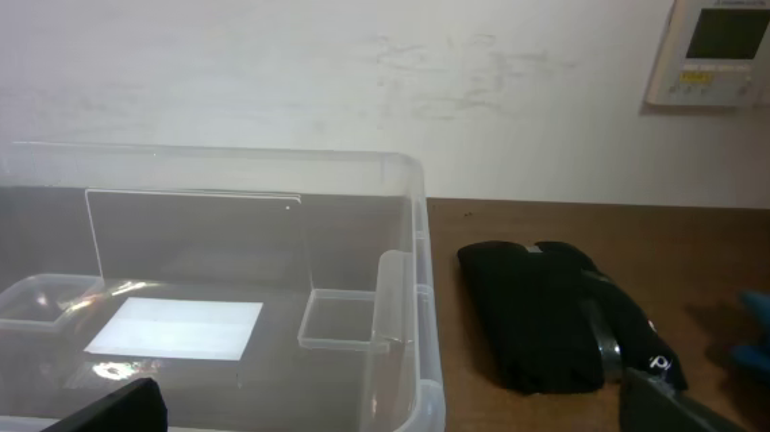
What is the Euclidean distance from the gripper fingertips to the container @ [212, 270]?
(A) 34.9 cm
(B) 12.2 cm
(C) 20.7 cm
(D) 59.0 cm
A
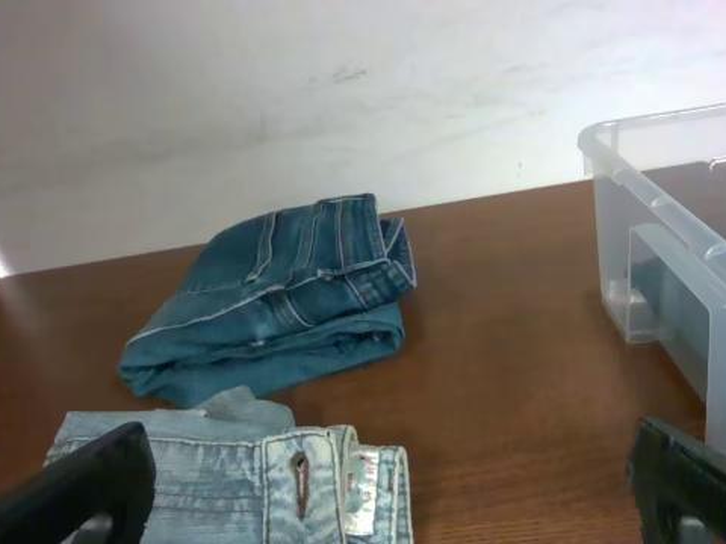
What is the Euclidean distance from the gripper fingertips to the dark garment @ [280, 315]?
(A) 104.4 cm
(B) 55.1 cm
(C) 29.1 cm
C
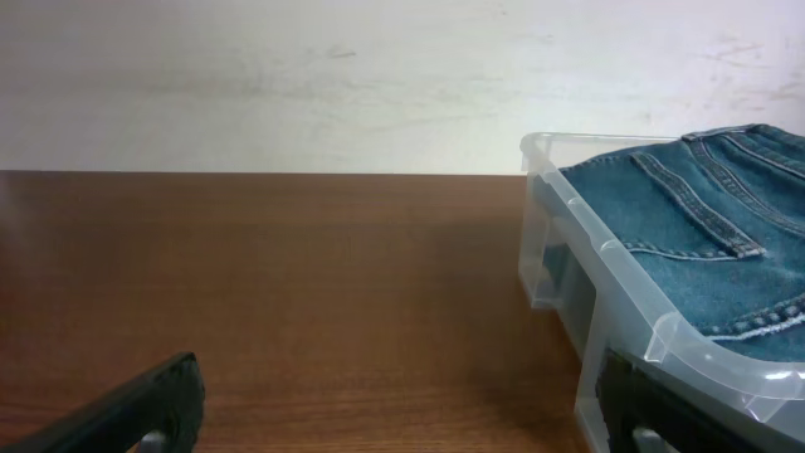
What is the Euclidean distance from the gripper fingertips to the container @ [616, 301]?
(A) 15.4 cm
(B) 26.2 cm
A
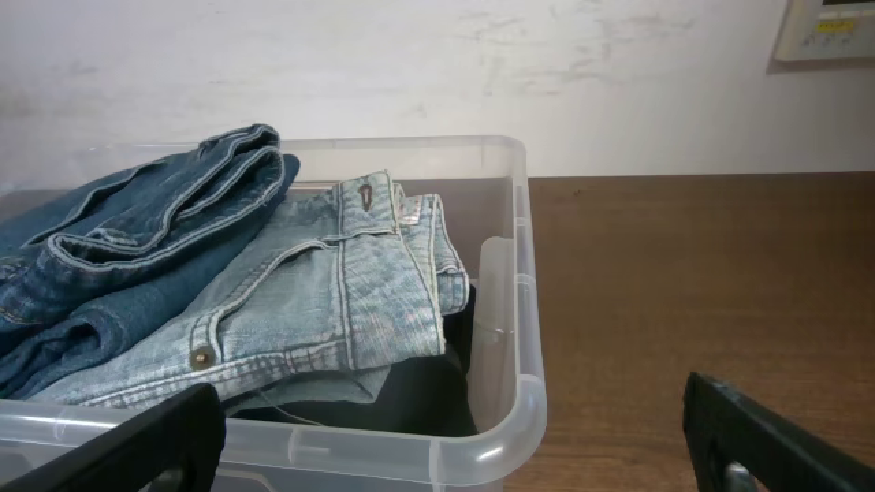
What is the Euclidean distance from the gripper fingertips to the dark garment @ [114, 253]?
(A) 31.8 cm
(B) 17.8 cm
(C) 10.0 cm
B
